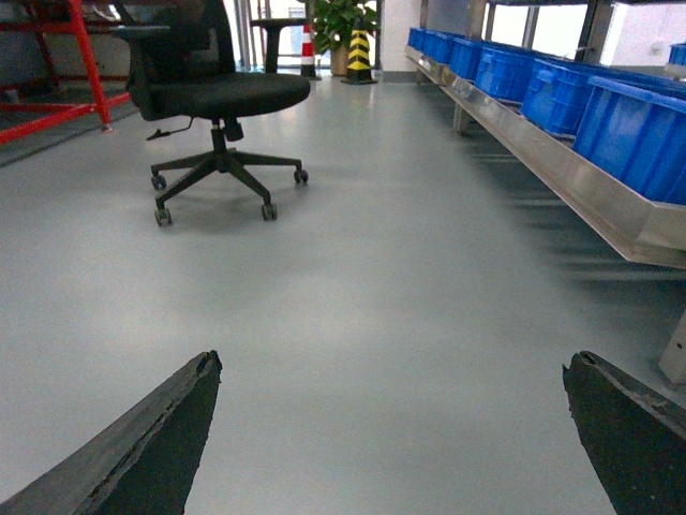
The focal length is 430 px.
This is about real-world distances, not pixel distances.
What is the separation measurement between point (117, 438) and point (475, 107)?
181.4cm

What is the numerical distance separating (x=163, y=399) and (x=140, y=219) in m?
1.631

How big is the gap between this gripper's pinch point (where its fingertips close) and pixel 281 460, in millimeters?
697

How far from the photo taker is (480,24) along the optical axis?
226.0 cm

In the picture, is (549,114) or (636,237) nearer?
(636,237)

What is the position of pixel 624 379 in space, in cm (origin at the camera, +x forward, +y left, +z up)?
(8.6, -5.5, -2.3)

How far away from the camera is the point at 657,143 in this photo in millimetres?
745

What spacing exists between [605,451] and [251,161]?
5.854 ft

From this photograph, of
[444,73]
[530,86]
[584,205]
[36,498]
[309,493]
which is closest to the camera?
[36,498]

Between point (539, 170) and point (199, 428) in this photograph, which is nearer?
point (199, 428)

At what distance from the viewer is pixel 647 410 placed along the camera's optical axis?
2.98 inches

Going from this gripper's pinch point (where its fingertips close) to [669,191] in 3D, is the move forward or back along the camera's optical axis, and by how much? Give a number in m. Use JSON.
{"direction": "forward", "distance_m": 0.636}

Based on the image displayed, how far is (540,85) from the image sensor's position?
4.134ft

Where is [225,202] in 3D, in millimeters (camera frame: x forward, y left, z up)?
(1679, 487, 252)

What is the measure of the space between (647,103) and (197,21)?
1484 mm

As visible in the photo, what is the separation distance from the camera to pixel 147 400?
0.083 metres

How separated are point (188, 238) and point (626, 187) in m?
1.214

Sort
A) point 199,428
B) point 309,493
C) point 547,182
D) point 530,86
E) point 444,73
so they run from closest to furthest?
point 199,428 → point 309,493 → point 547,182 → point 530,86 → point 444,73

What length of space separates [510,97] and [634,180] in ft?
2.851

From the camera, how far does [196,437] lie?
90mm

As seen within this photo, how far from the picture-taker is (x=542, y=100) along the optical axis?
4.083ft

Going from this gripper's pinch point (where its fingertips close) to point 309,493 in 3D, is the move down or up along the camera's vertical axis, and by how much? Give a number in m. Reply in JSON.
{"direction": "down", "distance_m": 0.331}

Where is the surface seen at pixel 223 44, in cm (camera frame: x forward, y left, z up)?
(167.9, 49.8, 87.3)

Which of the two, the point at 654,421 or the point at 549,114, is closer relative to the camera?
the point at 654,421

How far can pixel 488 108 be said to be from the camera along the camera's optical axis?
152.9 cm

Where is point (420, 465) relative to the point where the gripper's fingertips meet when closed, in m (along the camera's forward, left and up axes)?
(0.609, -0.107, -0.305)

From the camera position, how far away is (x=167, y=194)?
1.515 meters
